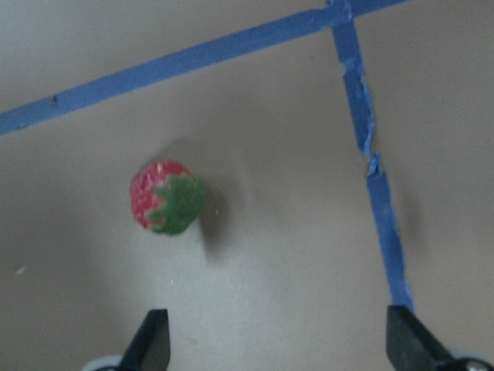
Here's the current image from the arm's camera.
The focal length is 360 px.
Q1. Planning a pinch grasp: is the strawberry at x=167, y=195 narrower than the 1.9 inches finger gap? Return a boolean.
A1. True

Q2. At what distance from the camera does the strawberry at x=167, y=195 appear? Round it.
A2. That's 7 inches.

